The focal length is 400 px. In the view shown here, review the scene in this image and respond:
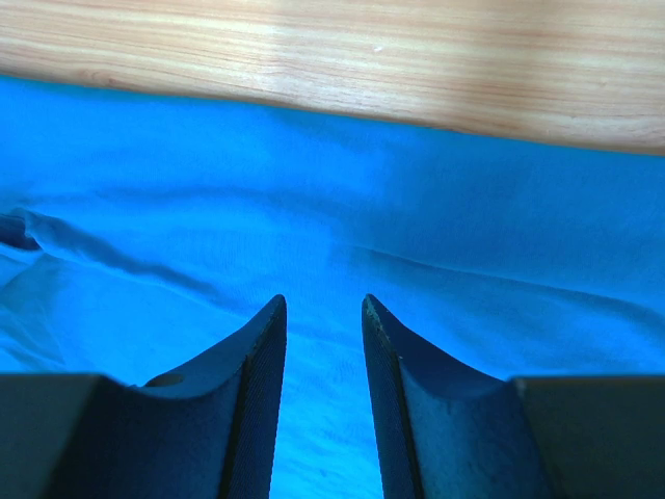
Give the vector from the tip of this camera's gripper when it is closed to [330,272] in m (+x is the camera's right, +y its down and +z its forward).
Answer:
(0.002, -0.010, 0.022)

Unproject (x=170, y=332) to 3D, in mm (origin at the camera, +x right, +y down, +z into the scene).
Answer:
(-91, 49, 233)

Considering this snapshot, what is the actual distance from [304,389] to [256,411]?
0.137m

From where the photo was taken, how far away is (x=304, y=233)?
0.166 meters

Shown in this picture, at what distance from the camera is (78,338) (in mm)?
278

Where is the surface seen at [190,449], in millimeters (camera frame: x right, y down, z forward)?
(-18, 27, 53)

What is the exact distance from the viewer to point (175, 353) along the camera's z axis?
0.794 feet

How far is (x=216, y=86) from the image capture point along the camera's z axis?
15.4 cm

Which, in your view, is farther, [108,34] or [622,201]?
[108,34]

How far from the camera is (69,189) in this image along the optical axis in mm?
204

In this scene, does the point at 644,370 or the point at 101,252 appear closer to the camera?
the point at 644,370

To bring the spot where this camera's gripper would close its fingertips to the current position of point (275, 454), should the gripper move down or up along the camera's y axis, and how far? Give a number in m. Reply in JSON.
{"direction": "down", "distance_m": 0.109}

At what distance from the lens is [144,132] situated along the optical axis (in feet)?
0.564

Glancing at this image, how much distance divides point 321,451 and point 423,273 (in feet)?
0.453

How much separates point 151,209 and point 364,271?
0.106 meters

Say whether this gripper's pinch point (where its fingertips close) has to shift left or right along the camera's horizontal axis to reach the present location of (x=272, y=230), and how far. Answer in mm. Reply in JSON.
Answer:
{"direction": "left", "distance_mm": 22}

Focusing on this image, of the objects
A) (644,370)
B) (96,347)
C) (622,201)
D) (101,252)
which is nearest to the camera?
(622,201)

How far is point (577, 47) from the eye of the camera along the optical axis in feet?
0.355

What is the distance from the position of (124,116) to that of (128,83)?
0.046ft

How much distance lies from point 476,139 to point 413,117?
2.2 cm

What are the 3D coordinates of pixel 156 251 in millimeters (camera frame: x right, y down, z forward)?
(-87, 2, 203)

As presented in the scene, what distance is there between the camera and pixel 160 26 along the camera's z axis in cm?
15.1

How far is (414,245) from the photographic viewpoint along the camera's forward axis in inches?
5.89

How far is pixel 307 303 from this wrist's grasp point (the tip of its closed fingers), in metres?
0.036

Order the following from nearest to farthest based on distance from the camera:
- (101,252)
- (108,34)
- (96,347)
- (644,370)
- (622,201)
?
1. (622,201)
2. (644,370)
3. (108,34)
4. (101,252)
5. (96,347)

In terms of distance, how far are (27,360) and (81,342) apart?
0.295 feet

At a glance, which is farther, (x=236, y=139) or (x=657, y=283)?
(x=236, y=139)
